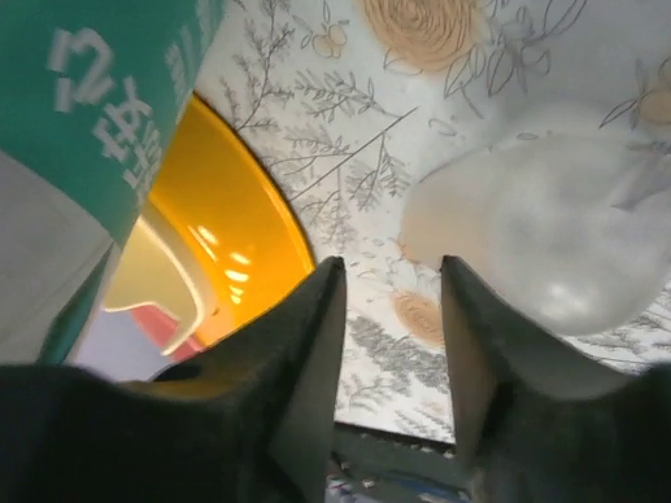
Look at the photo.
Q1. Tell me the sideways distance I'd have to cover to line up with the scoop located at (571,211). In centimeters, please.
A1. 6 to the right

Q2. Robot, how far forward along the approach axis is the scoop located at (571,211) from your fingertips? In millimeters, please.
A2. 34

